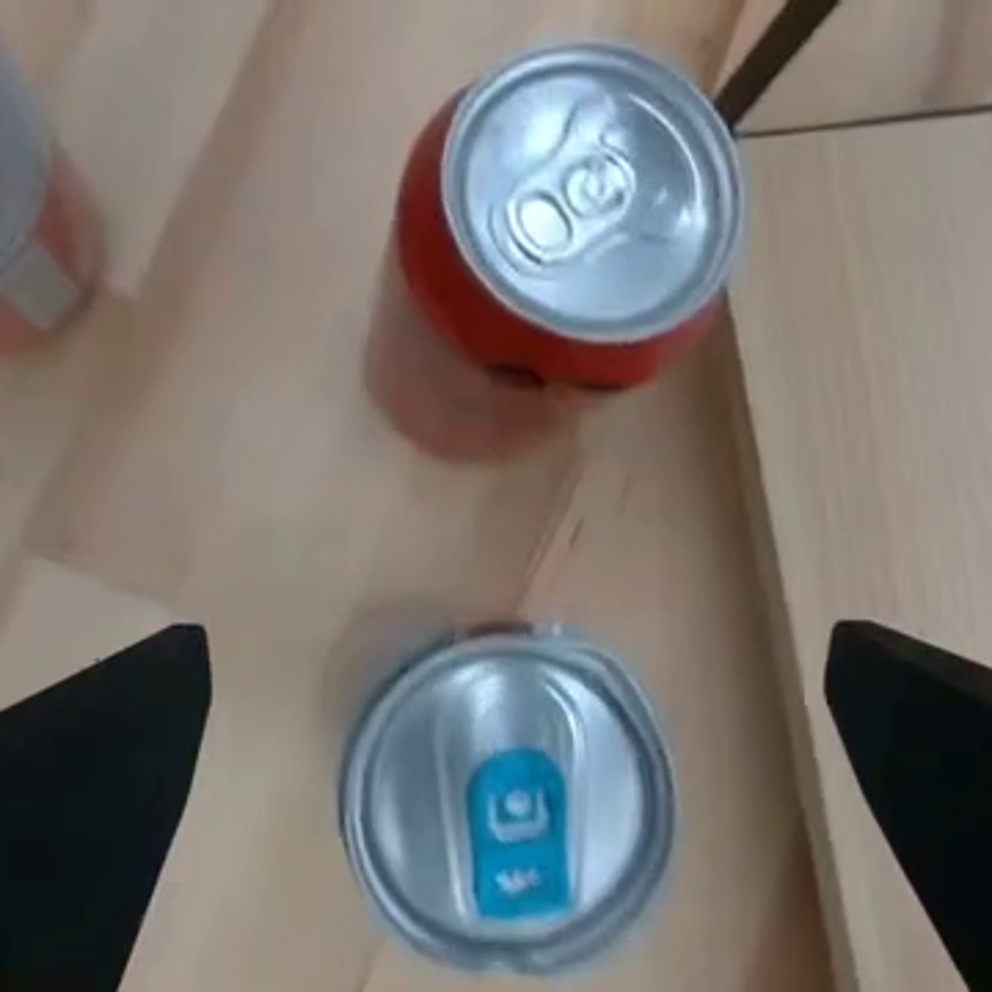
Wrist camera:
Operator: How much more must the gripper move forward for its fingers to be level with the red can seen at column 569, row 205?
Robot: Approx. 2.4 inches
Operator: Give me the side offset to the red can seen at column 569, row 205, measured from the fingertips.
Robot: Right: 0.4 inches
